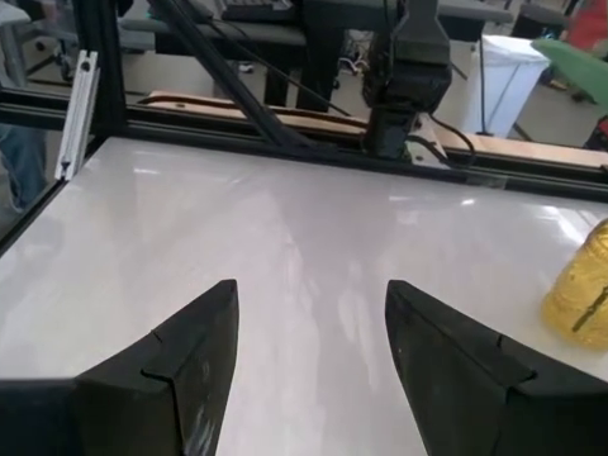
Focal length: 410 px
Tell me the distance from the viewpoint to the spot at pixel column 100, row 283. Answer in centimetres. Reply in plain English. Measured from the camera, the spot at pixel column 100, row 283 is 32.8 centimetres away.
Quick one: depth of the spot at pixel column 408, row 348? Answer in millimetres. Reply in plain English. From the lens, the spot at pixel column 408, row 348 is about 90 millimetres away.
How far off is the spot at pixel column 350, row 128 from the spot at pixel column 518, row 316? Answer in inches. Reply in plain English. distance from the spot at pixel column 518, row 316 to the spot at pixel column 350, row 128 is roughly 13.7 inches
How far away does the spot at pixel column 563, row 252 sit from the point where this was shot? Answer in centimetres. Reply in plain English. The range from the camera to the spot at pixel column 563, row 252 is 46.7 centimetres.
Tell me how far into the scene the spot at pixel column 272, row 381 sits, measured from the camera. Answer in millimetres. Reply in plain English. The distance between the lens and the spot at pixel column 272, row 381 is 285 millimetres.
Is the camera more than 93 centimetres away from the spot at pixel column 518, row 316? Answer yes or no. No.
